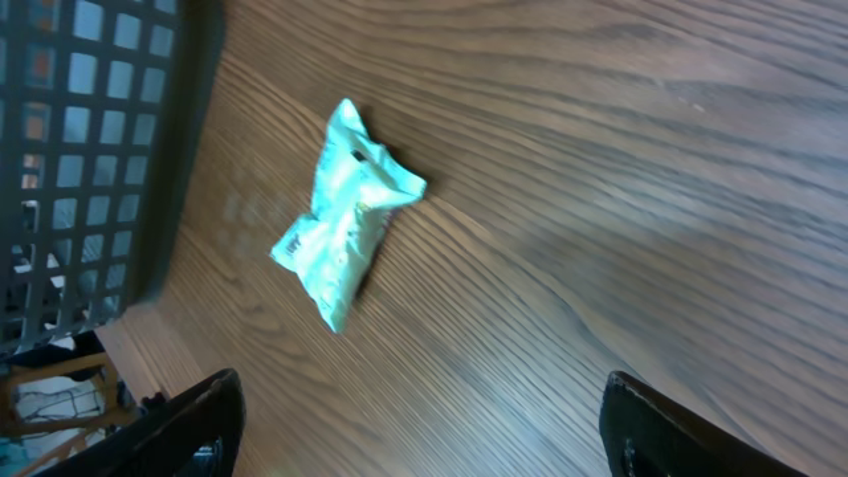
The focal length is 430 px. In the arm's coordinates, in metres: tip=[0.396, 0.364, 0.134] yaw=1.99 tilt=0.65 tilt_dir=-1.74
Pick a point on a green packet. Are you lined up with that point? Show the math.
Green packet: pixel (325, 249)
Where the gripper would land, going straight down: (574, 287)
Gap right in the picture ≈ -0.140 m
Gap up in the picture ≈ 0.013 m
Picture right, in the arm's axes = (cos(yaw), sin(yaw)) = (cos(1.99), sin(1.99)) = (-0.407, 0.913)
Picture up, in the arm's axes = (-sin(yaw), cos(yaw)) = (-0.913, -0.407)
Move = gap right · picture right + gap up · picture up = -0.140 · (-0.407, 0.913) + 0.013 · (-0.913, -0.407) = (0.045, -0.133) m
Target = tip + move = (0.396, 0.364) + (0.045, -0.133) = (0.441, 0.231) m
Distance to move = √(0.045² + (-0.133)²) = 0.140 m
Lined up (within 0.02 m)? 0.140 ≥ 0.02, so no
